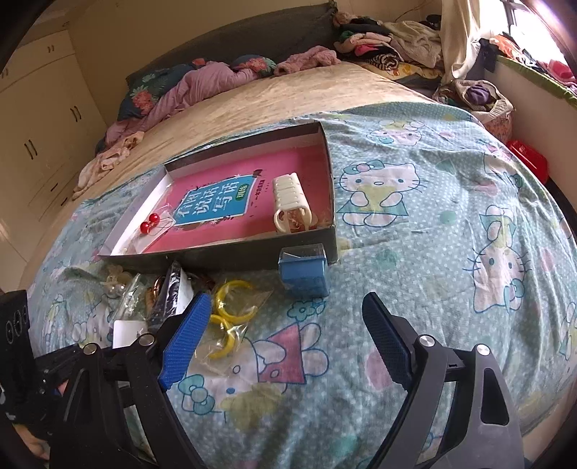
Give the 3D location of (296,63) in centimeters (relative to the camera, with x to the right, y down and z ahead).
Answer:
(6.6, -110.9, 109.3)

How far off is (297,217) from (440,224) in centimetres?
13.5

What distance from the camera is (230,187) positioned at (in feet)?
0.955

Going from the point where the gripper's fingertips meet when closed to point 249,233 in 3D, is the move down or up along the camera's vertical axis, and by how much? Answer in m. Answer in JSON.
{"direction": "up", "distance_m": 0.041}

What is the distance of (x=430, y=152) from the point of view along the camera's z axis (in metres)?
0.234

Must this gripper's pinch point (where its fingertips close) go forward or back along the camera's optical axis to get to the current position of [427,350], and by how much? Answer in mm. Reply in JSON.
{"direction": "back", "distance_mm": 69}

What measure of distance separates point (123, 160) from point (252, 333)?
108.0 centimetres

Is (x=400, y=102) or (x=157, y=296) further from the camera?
(x=400, y=102)

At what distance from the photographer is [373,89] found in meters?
0.538

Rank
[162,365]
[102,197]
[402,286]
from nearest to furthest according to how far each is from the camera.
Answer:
[162,365] → [402,286] → [102,197]

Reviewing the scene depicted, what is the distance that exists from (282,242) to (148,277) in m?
0.181

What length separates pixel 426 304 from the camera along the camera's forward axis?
0.430 feet

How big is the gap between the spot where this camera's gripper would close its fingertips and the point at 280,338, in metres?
0.047

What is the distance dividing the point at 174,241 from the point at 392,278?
241 mm

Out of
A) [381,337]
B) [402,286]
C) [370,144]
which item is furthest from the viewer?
[370,144]

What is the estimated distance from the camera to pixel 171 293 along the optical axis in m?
0.165

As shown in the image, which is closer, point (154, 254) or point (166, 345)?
point (166, 345)

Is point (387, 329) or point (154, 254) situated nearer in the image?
point (387, 329)

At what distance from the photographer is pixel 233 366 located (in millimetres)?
145

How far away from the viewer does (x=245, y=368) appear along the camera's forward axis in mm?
143

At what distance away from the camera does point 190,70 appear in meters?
1.203

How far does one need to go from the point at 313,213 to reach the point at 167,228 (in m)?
0.192

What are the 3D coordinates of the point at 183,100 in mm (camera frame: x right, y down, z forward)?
(-715, -942, 1193)

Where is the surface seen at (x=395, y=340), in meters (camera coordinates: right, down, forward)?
(0.042, 0.040, 0.073)

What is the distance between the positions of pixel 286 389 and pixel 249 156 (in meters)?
0.332

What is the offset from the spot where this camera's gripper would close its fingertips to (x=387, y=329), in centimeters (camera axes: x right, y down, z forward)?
(4.1, 0.2, -4.9)

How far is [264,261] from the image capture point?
0.182 meters
